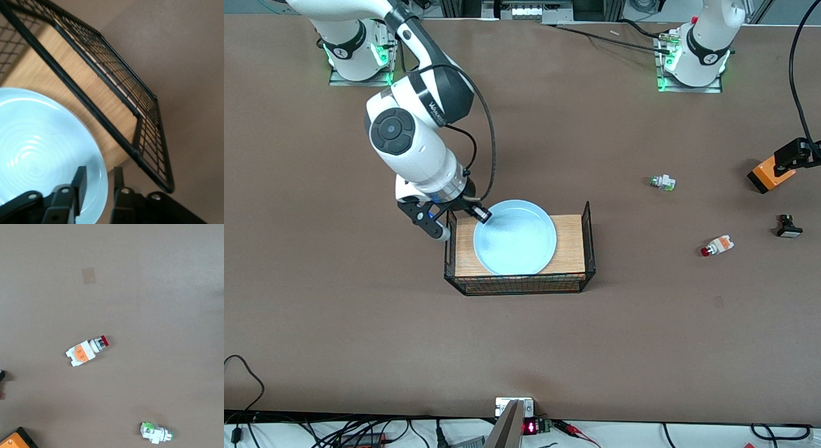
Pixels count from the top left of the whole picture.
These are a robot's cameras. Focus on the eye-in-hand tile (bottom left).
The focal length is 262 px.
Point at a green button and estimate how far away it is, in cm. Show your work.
Position in the image: (156, 433)
Edges: (140, 428), (171, 440)
Size in the image = √((171 − 140)² + (440 − 428)²) = 33 px
Physical size ≈ 6.9 cm
Depth = focal length × physical size ÷ size in the image = 262 × 6.9 ÷ 33 = 54.8 cm
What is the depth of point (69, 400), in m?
0.55
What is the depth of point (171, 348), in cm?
52.7
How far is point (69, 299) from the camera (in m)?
0.51
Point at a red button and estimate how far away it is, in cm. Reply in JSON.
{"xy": [85, 349], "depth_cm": 50.4}
